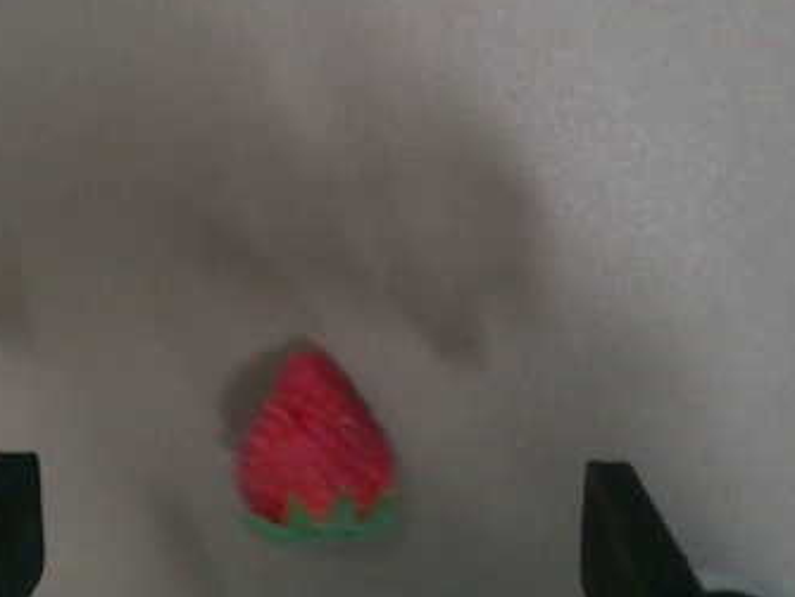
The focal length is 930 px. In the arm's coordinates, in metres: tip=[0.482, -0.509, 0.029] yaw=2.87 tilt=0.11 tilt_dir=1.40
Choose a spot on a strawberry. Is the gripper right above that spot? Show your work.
Strawberry: at (313, 460)
Spot straight below the gripper: (319, 458)
Offset right in the image ≈ -0.001 m
Offset up in the image ≈ 0.000 m
Image right, in the arm's axes = (cos(yaw), sin(yaw)) = (cos(2.87), sin(2.87)) = (-0.963, 0.268)
Image up, in the arm's axes = (-sin(yaw), cos(yaw)) = (-0.268, -0.963)
Move = offset right × image right + offset up × image up = -0.001 × (-0.963, 0.268) + 0.000 × (-0.268, -0.963) = (0.001, 0.000) m
New position = tip + move = (0.482, -0.509) + (0.001, 0.000) = (0.483, -0.509) m
Length of the move = √(0.001² + 0.000²) = 0.001 m
Lined up (within 0.02 m)? 0.001 < 0.02, so yes
